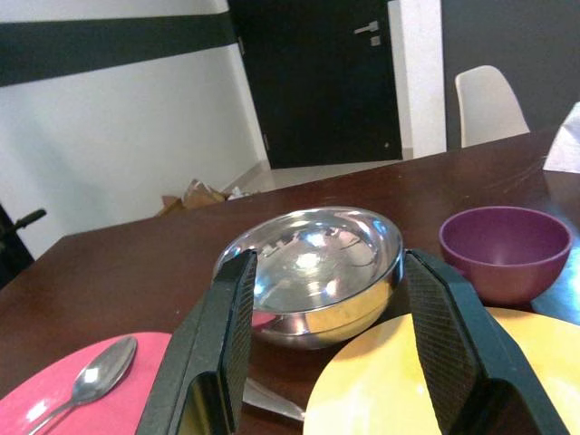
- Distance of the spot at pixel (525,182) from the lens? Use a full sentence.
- The spot at pixel (525,182) lies at roughly 498 millimetres from the camera.
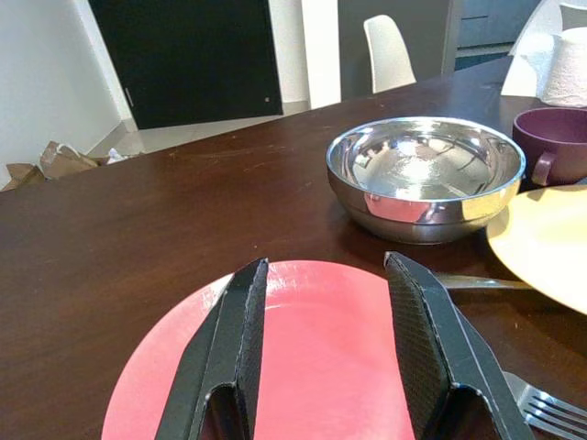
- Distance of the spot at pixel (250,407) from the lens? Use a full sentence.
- The spot at pixel (250,407) lies at roughly 75 millimetres from the camera.
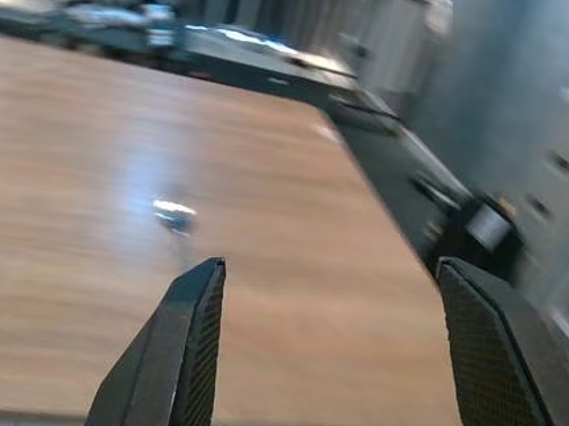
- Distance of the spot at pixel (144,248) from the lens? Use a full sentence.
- The spot at pixel (144,248) lies at roughly 377 millimetres from the camera.
